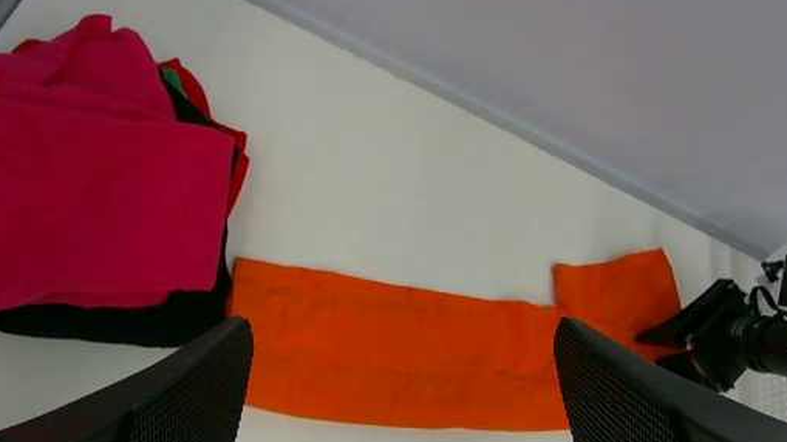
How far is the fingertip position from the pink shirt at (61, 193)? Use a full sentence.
Measured from the fingertips, the pink shirt is 377 mm away.
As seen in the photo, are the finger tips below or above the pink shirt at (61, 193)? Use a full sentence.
In the photo, the finger tips are below the pink shirt at (61, 193).
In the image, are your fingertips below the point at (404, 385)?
No.
